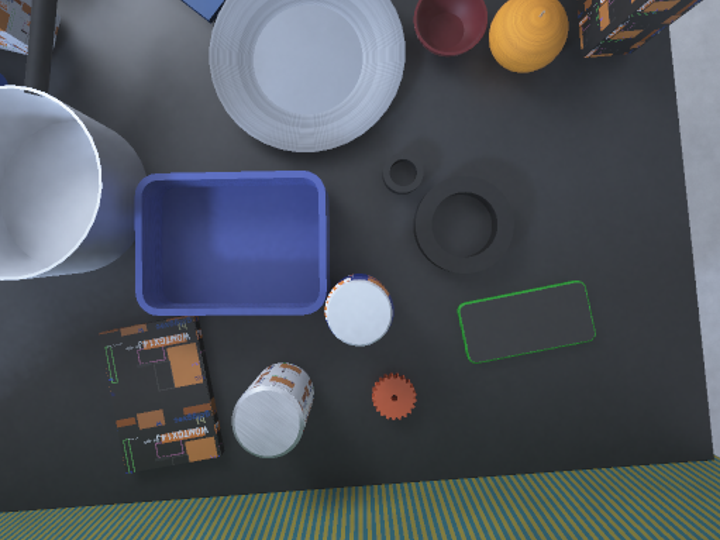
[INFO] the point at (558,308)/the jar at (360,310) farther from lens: The point at (558,308)
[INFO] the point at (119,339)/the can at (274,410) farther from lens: The point at (119,339)
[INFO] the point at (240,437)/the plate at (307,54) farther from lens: The plate at (307,54)
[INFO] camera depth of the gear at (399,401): 0.577 m
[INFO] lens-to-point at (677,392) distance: 0.594 m
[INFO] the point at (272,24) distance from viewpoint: 0.575 m
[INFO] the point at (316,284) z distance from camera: 0.587 m
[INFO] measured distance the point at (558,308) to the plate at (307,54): 0.430 m
